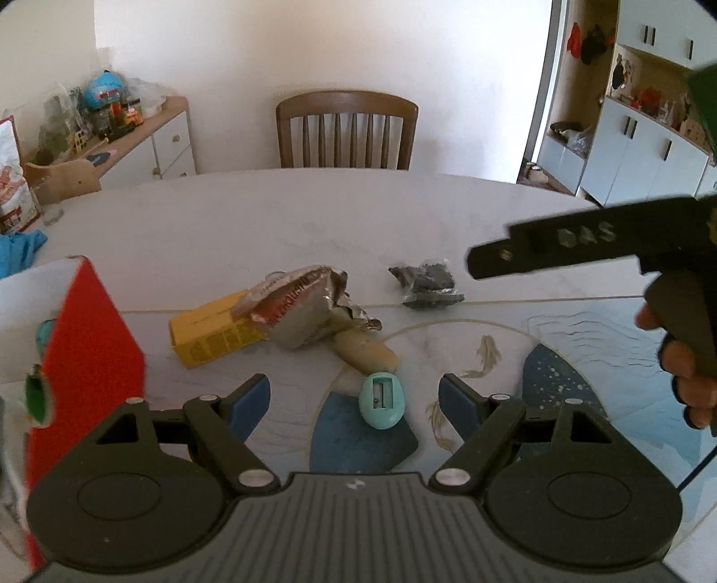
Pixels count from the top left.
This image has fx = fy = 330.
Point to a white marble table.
<278, 215>
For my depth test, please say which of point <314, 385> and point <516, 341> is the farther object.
Point <516, 341>.
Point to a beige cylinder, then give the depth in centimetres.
<365, 352>, 23.9 cm
